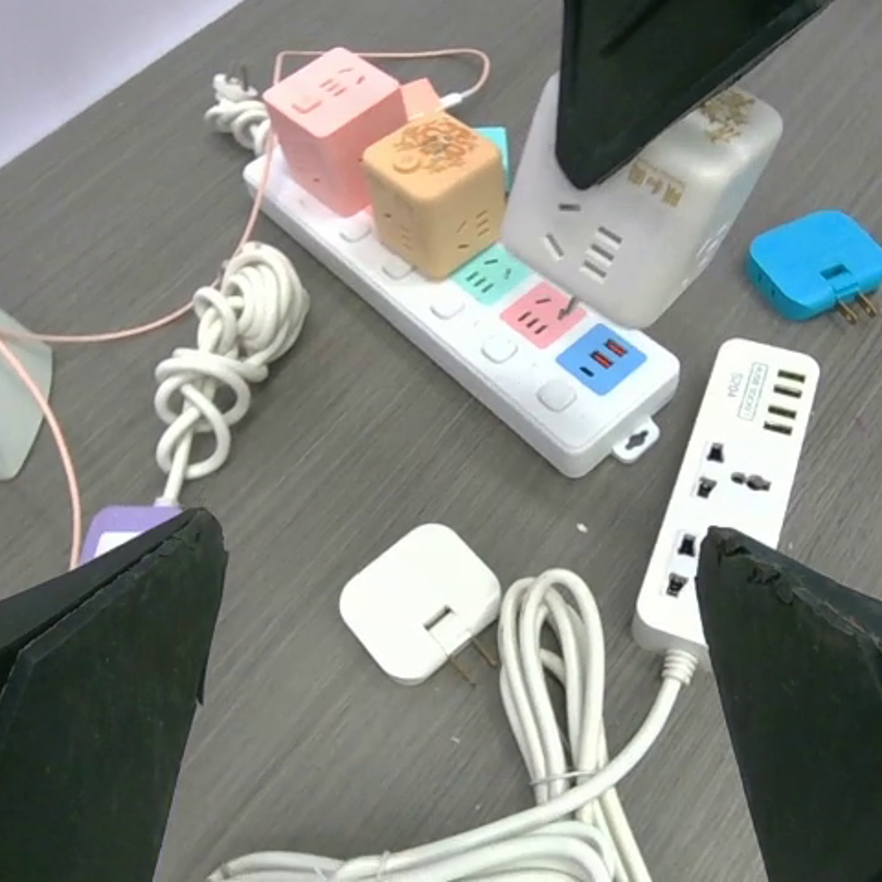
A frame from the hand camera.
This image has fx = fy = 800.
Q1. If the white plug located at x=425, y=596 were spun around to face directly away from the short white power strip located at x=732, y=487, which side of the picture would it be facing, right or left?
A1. left

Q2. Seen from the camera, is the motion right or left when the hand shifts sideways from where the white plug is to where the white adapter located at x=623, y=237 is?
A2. right

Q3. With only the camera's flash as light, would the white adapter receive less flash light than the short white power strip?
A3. no

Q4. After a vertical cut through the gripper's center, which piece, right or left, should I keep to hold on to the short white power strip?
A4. right

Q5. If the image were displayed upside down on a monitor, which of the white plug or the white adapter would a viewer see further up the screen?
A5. the white plug

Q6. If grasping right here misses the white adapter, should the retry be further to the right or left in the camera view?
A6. right

